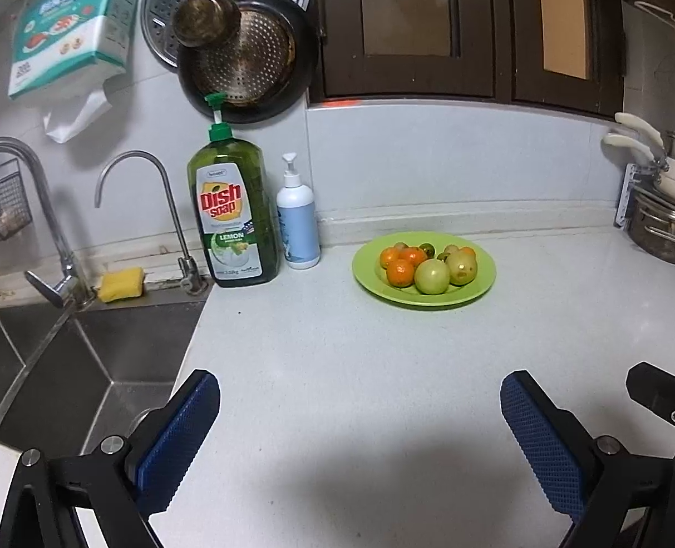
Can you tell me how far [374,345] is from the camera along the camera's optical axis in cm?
39.7

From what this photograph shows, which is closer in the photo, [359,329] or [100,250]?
[359,329]

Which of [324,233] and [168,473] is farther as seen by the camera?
[324,233]

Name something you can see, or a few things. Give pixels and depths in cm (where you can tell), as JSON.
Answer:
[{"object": "white pump bottle", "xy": [299, 221], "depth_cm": 51.8}, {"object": "steel sink", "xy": [69, 371]}, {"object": "fruits", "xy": [428, 265], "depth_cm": 45.1}, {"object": "green dish soap bottle", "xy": [232, 210], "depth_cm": 46.5}, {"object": "yellow sponge", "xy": [122, 283], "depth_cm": 55.5}, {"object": "green plate", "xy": [481, 282], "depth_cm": 46.2}]

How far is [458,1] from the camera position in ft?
1.545

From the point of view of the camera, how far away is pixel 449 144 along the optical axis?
559 mm

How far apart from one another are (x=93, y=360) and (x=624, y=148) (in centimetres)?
128.5

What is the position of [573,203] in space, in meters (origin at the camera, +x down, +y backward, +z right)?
(-0.160, -0.622, 0.525)

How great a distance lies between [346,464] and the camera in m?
0.266

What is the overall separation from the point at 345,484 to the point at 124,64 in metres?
0.655

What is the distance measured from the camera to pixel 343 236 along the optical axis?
2.052 feet

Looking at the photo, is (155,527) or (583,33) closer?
(155,527)

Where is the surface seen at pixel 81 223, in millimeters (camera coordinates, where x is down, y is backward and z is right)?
(-108, -580, -554)

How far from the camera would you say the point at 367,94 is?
570 mm

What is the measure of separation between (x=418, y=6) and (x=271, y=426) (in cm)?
71.7

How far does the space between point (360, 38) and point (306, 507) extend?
0.682 m

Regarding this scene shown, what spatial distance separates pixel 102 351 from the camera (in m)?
0.586

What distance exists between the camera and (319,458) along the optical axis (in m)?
0.273
